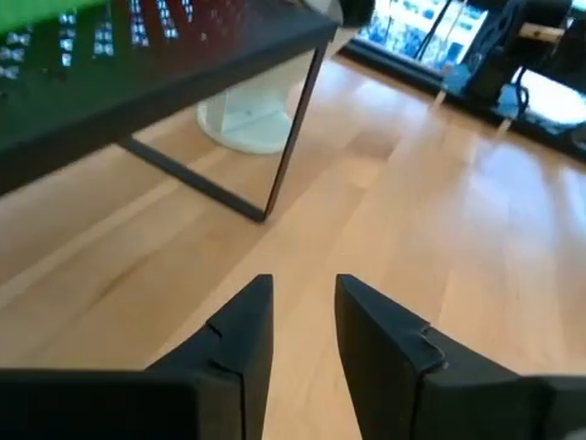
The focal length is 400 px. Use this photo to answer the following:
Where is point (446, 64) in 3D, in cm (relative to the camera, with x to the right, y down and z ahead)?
(27.7, -28.3, 73.7)

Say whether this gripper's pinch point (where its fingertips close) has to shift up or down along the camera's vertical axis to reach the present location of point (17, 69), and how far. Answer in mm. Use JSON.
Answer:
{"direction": "up", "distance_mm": 58}

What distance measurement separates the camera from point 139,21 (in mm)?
138

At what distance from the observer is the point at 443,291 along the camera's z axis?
318 mm

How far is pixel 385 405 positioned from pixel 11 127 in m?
0.092

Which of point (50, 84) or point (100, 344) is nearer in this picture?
point (50, 84)

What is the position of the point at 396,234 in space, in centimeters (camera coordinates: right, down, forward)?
(9.0, 1.3, 35.5)

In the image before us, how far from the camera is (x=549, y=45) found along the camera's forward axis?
1.353 feet

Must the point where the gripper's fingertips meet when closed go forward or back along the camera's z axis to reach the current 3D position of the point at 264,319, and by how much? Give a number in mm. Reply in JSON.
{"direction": "back", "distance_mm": 33}

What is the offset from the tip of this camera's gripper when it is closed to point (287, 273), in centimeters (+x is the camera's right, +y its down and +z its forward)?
(-0.7, 1.8, 17.3)

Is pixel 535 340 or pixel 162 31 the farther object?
pixel 535 340

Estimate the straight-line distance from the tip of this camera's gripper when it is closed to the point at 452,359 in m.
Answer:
0.052

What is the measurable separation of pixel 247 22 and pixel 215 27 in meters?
0.021

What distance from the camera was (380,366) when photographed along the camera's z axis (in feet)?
0.245

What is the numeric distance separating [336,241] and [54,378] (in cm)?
29.6

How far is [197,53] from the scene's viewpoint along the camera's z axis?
0.133 meters

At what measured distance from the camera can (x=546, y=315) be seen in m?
0.332

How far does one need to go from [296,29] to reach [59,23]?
0.337 feet

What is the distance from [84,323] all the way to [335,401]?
14.6 cm

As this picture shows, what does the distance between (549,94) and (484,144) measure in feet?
0.639

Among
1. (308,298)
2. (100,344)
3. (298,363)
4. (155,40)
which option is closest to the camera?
(155,40)

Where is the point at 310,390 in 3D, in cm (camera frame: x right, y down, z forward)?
(1.0, 9.6, 22.2)

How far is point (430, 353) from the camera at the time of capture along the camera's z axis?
65 millimetres

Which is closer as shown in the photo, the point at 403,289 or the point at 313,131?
the point at 403,289

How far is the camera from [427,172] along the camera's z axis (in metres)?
0.460

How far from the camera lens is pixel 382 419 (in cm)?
7.4

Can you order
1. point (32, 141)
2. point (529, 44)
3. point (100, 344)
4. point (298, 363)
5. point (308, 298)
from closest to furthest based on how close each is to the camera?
point (32, 141)
point (100, 344)
point (298, 363)
point (308, 298)
point (529, 44)
